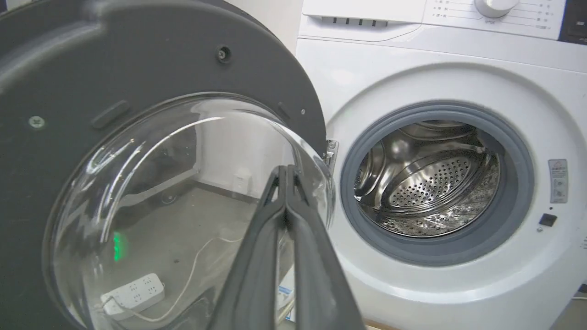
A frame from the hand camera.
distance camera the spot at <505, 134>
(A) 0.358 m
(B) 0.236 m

(A)

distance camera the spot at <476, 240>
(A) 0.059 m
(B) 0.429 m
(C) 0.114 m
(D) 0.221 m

(B)

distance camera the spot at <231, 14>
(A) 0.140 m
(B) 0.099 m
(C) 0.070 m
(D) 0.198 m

(D)

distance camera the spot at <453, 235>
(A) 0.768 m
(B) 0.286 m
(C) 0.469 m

(C)

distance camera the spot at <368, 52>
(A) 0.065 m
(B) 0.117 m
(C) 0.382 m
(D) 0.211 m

(C)

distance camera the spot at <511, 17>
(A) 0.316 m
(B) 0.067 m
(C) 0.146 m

(A)

